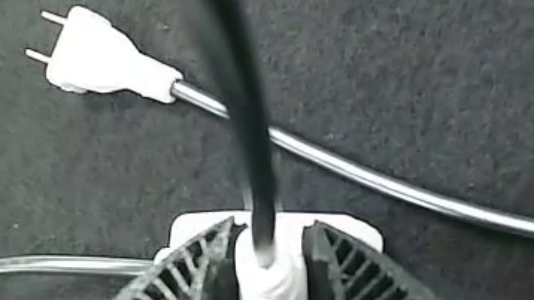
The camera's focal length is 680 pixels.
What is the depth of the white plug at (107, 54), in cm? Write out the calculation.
True span ≈ 2.0 cm
Endpoints: (92, 92), (118, 30)
Span in the image = √((118 − 92)² + (92 − 30)²) = 67 px
Depth = focal length × true span ÷ span in the image = 680 × 2.0 ÷ 67 = 20.3 cm
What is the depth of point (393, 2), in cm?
17.2
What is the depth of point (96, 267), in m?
0.188
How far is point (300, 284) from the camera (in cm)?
12.2
